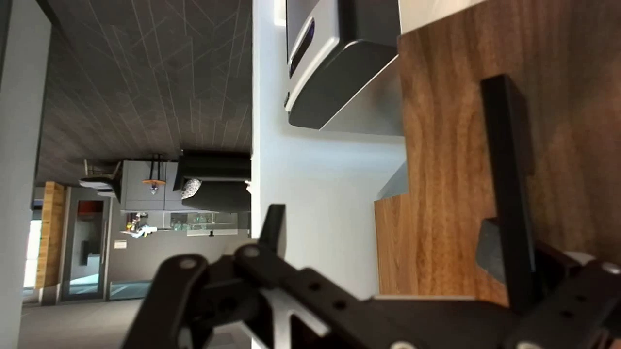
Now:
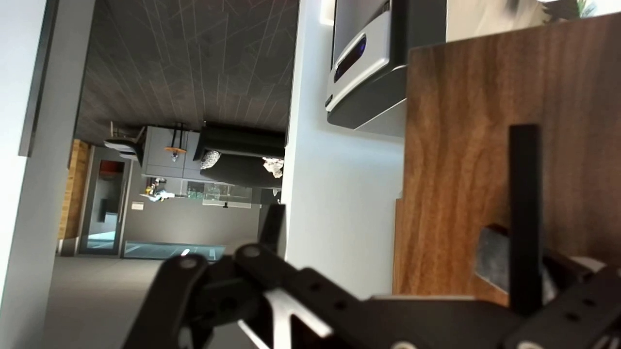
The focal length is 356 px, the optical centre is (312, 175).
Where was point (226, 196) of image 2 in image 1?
[211, 224]
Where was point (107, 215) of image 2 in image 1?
[90, 257]
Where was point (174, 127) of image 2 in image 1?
[152, 159]
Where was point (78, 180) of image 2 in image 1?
[56, 223]
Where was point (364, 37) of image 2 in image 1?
[312, 21]
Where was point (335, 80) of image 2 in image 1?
[291, 75]
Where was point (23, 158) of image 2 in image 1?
out of view
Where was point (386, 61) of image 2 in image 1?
[336, 40]
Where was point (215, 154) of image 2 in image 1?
[195, 182]
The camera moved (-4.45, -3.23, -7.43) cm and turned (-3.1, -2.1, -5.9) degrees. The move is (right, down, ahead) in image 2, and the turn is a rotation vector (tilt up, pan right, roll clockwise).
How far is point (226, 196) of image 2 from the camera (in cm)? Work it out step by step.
Same point in image 1: (211, 224)
Lens distortion: small
Without the rotation = (211, 224) rotated by (3.1, 2.1, 5.9) degrees = (222, 194)
Disparity in x = 222 - 226 = -4 px, too small to triangulate
Depth by eye ~ 673.4 cm
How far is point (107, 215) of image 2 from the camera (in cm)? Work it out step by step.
Same point in image 1: (90, 257)
Lens distortion: small
Without the rotation = (90, 257) rotated by (3.1, 2.1, 5.9) degrees = (104, 214)
Disparity in x = 104 - 107 = -3 px, too small to triangulate
Depth by eye ~ 715.0 cm
